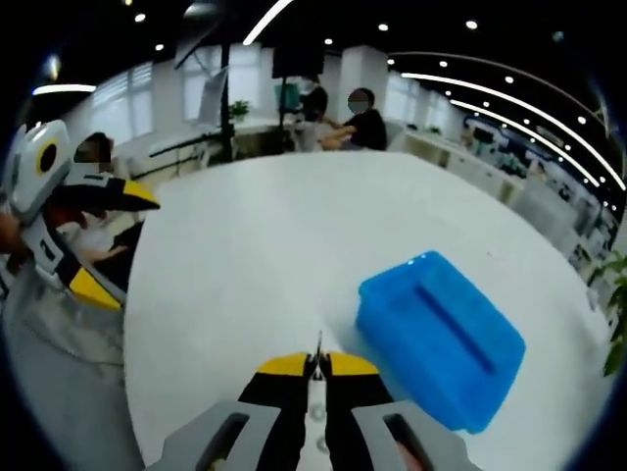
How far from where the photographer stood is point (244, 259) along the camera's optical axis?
0.871ft

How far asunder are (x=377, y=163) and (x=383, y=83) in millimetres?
3187

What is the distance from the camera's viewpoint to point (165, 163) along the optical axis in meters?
2.96

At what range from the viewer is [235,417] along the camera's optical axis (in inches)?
1.79

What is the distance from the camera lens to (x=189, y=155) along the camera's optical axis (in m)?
2.62

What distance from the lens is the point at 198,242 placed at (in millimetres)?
287

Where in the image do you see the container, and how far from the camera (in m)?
(440,338), 0.184 m

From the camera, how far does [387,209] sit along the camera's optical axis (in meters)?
0.41

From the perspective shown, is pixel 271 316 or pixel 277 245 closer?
pixel 271 316

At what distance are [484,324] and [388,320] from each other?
13.0cm

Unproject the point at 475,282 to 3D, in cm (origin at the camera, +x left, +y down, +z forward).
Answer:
(-25.0, 5.0, 25.5)

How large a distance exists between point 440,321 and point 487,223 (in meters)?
0.43

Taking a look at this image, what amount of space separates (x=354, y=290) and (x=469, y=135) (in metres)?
4.75

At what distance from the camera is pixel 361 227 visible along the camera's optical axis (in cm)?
34.5

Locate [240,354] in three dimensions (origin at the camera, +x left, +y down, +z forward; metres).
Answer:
(0.071, 0.097, 0.167)

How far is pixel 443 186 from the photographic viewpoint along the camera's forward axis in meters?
0.59

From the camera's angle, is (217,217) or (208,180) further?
(208,180)

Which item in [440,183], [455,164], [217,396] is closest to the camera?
[217,396]
